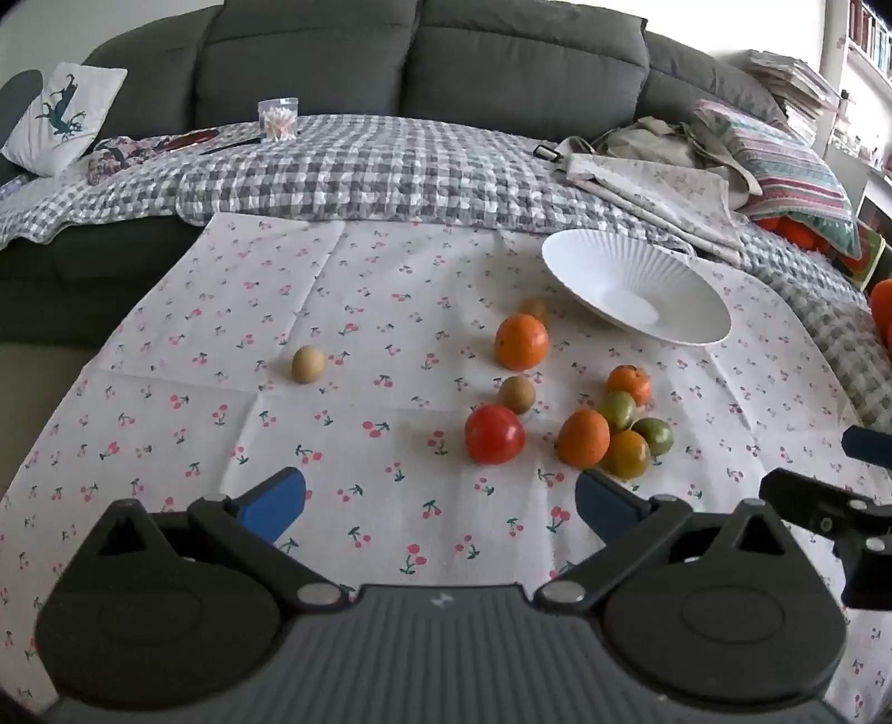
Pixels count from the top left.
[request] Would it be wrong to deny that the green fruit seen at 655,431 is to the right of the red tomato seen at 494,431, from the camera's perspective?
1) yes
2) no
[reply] 1
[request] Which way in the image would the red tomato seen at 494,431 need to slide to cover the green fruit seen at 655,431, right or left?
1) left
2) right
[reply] 2
